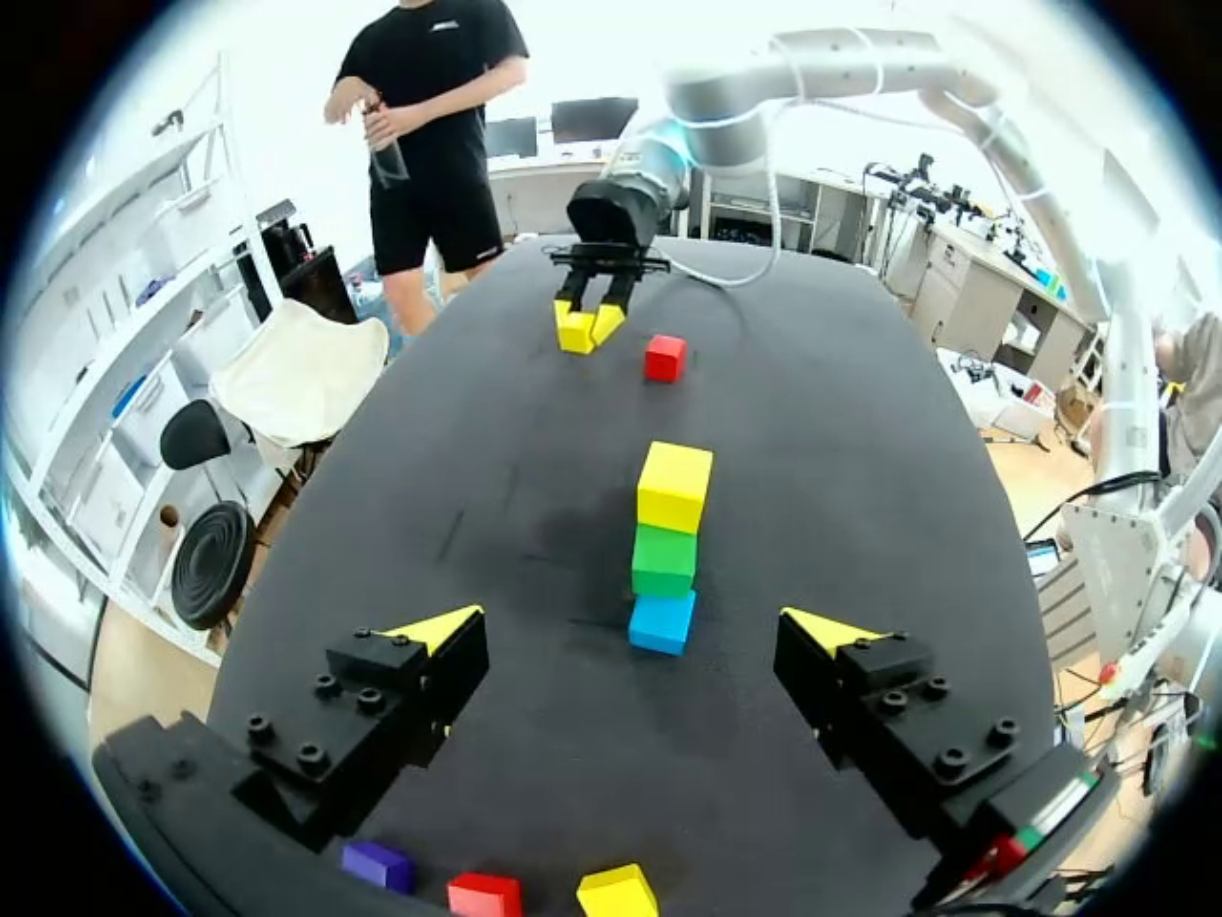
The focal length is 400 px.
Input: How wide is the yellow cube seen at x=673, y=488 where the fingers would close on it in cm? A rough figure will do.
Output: around 3 cm
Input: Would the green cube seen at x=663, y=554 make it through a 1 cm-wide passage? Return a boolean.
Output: false
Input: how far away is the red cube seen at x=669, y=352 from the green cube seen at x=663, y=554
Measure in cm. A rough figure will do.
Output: around 22 cm
